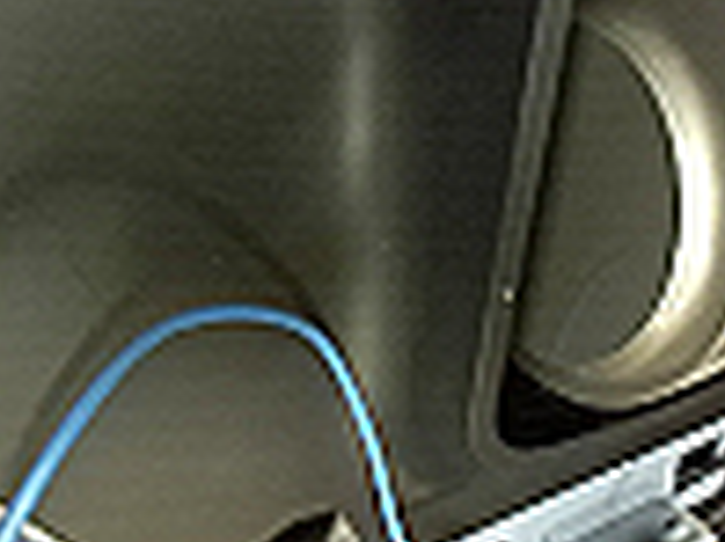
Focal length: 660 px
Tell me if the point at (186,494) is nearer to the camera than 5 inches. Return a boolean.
False
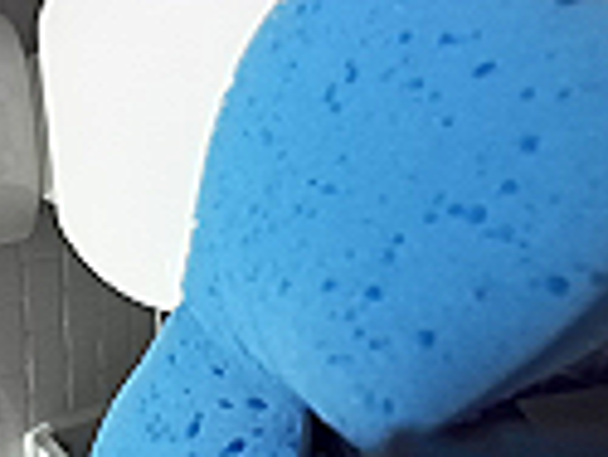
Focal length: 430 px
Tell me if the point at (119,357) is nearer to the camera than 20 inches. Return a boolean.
False
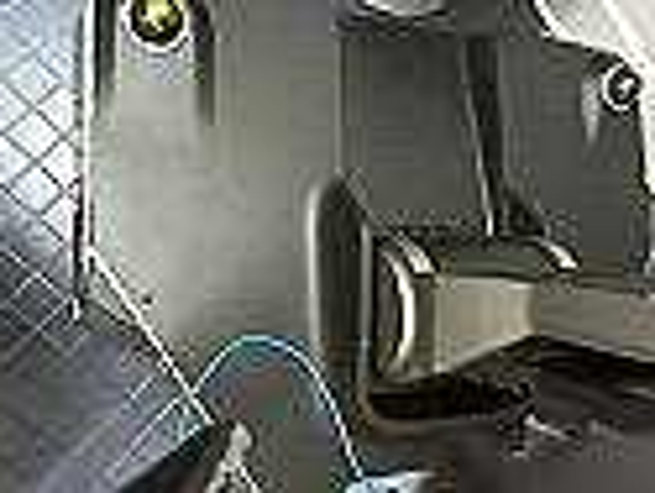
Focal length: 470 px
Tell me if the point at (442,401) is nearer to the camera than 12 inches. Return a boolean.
False
